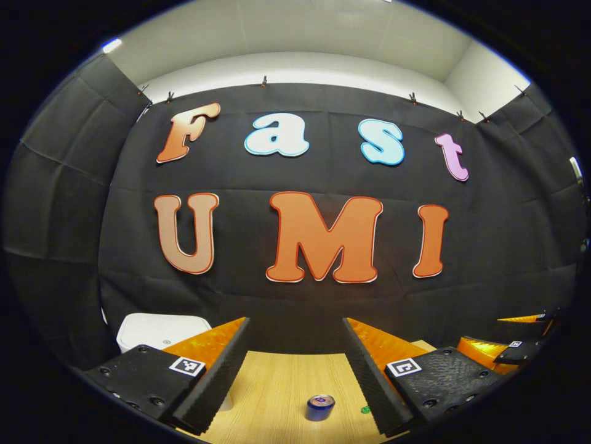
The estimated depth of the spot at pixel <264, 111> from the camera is 30 inches.
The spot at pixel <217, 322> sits 25 inches from the camera.
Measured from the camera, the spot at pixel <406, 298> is 25 inches away.
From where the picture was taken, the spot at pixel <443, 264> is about 25 inches away.
